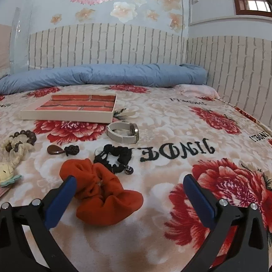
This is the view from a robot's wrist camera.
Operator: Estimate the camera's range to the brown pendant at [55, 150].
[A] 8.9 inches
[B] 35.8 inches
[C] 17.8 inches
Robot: A
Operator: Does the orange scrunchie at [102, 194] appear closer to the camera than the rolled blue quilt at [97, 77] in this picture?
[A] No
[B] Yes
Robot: B
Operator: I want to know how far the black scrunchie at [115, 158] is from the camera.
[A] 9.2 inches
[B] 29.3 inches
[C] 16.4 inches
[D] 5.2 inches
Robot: A
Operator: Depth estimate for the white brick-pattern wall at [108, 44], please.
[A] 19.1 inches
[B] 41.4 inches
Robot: B
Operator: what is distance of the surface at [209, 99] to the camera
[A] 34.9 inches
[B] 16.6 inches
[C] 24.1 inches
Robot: A
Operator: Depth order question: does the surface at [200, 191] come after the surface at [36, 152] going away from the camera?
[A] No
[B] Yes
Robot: A
